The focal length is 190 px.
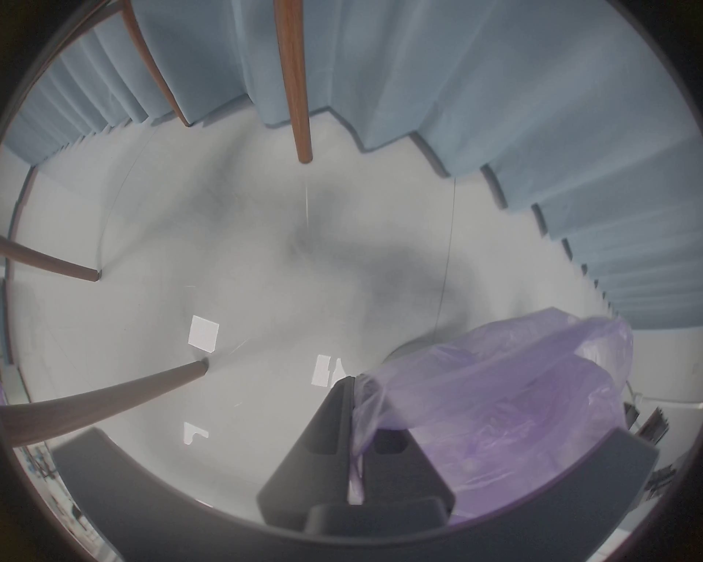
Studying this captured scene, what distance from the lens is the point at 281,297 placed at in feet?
0.95

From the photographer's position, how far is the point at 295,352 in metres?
0.29

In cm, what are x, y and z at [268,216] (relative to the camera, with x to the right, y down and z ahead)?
(-13.9, -11.0, 29.8)

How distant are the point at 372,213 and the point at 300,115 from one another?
0.19 meters

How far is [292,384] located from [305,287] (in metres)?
0.16

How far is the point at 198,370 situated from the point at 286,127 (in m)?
0.48

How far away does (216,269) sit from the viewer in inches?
10.92

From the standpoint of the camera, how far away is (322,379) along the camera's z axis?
0.948 ft

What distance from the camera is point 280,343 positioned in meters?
0.28

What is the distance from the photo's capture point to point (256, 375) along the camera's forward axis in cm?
27.3

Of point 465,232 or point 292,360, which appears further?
point 465,232

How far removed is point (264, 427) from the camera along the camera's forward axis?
0.866 ft

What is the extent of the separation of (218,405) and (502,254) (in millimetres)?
660

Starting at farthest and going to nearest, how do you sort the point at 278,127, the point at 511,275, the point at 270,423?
the point at 511,275
the point at 278,127
the point at 270,423

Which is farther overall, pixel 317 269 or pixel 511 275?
pixel 511 275

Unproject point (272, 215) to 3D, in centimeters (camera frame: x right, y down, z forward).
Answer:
(-13.4, -11.3, 29.9)

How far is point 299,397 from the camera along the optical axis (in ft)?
0.92

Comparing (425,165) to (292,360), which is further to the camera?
(425,165)

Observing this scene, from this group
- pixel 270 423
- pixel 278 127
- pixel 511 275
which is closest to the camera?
pixel 270 423

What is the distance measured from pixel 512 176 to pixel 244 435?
0.74 m

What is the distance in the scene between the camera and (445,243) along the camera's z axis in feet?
1.12

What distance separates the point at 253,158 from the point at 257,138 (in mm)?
54

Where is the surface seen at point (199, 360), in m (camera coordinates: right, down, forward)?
(-0.263, 0.137, 0.259)
